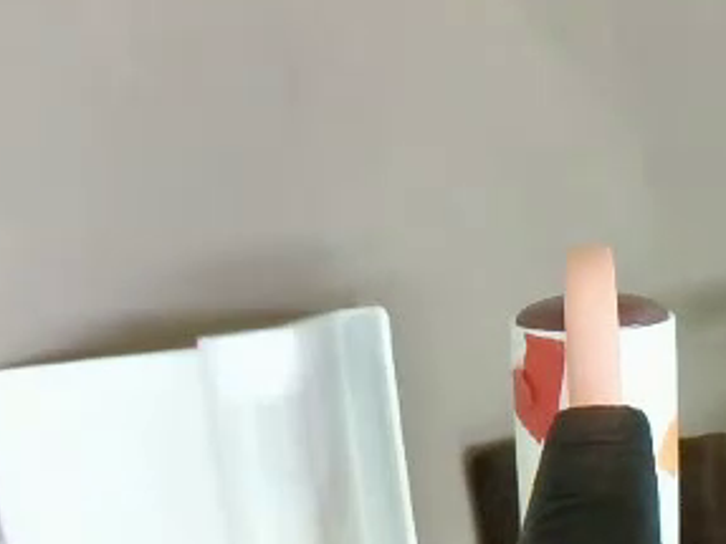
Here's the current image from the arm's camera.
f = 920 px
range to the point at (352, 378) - 0.309 m
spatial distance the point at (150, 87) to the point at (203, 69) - 0.021 m
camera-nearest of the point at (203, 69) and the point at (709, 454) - The point at (203, 69)
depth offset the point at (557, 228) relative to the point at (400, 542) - 0.076 m
